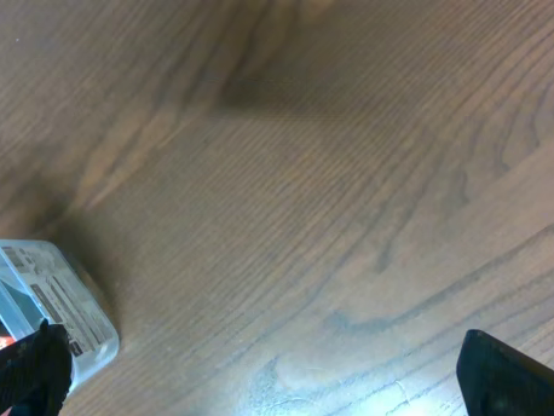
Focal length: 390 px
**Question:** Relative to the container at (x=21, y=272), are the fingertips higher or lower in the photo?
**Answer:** In the photo, the fingertips appear lower than the container at (x=21, y=272).

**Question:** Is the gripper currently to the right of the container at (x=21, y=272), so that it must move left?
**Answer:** yep

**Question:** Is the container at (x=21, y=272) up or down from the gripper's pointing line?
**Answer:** Go down.

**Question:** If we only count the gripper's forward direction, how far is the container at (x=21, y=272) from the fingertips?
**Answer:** Around 134mm forward.

